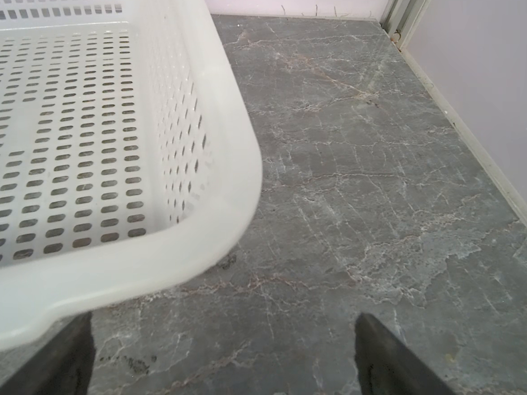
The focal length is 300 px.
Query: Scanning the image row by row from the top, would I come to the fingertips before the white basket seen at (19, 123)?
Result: no
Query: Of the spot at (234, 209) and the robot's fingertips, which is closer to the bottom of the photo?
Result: the robot's fingertips
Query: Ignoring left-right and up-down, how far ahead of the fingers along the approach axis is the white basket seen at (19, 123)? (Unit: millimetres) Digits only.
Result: 162
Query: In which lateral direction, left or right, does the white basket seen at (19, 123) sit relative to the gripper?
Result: left
